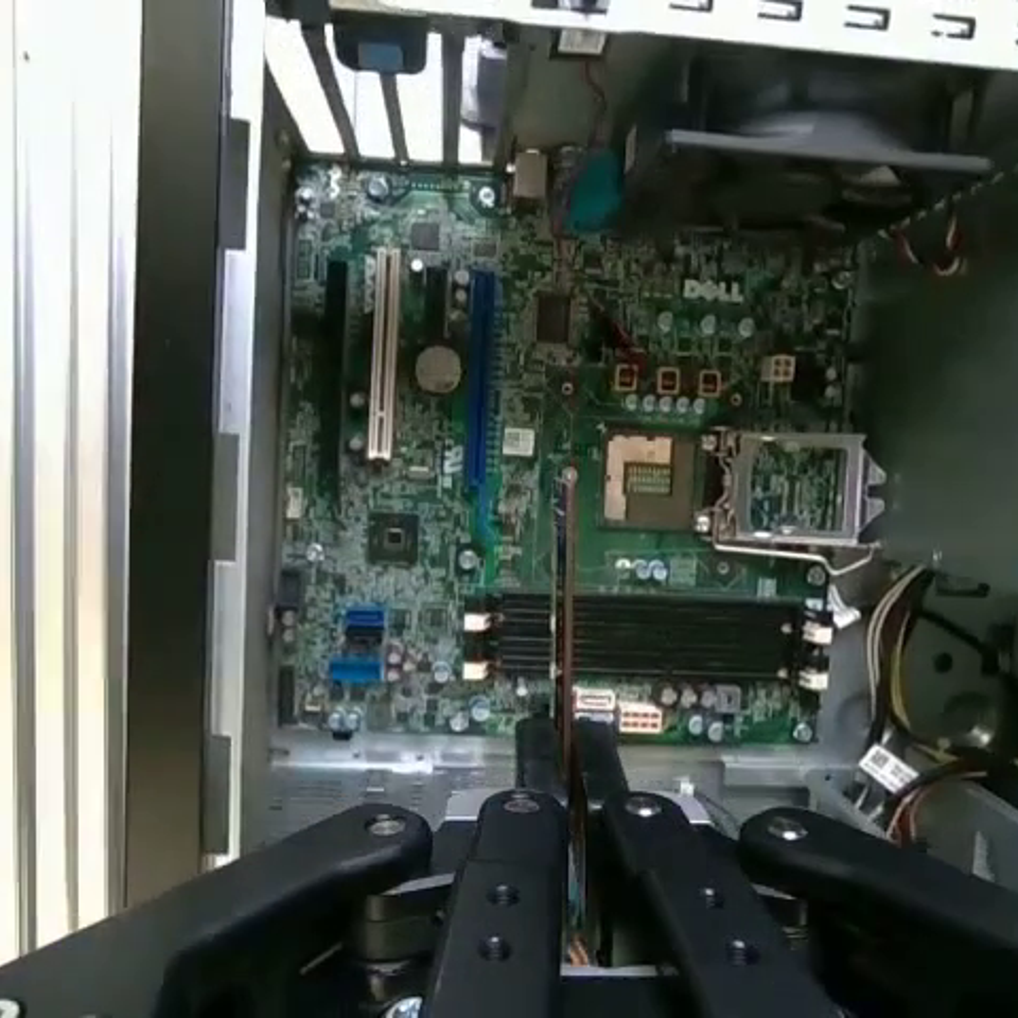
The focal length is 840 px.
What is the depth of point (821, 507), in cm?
37.8
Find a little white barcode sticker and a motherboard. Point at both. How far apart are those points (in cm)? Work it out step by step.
Little white barcode sticker: pixel (881, 764), depth ≈ 36.6 cm
Motherboard: pixel (529, 408), depth ≈ 36.6 cm
Gap across the image ≈ 22.0 cm
Depth gap = 36.6 - 36.6 = 0.0 cm
Total distance = sqrt(gap across the image^2 + depth gap^2) = sqrt(22.0^2 + 0.0^2) = 22.0 cm
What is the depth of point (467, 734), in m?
0.377
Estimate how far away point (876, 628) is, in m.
0.385
